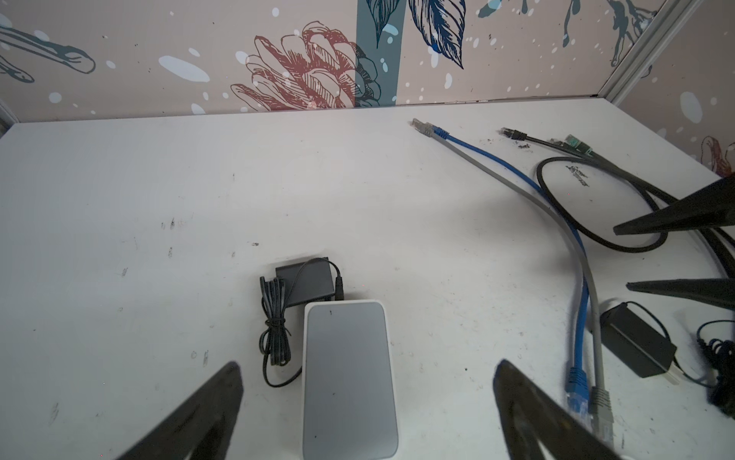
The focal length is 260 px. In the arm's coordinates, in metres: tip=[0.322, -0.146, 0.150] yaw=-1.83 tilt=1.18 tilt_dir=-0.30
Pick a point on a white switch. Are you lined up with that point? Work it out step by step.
White switch: at (345, 378)
Spot straight below the gripper: (347, 417)
Gap right in the image ~ -0.003 m
Gap up in the image ~ 0.023 m
Image right, in the arm's axes = (cos(yaw), sin(yaw)) = (cos(-1.83), sin(-1.83)) = (-0.256, -0.967)
Image up, in the arm's axes = (-sin(yaw), cos(yaw)) = (0.967, -0.256)
Move = gap right * image right + gap up * image up = -0.003 * (-0.256, -0.967) + 0.023 * (0.967, -0.256) = (0.023, -0.003) m
Goal = tip + move = (0.322, -0.146) + (0.023, -0.003) = (0.345, -0.149) m
Distance to move = sqrt(0.023**2 + (-0.003)**2) = 0.023 m
Lined up (within 0.02 m)? 0.023 >= 0.02, so no
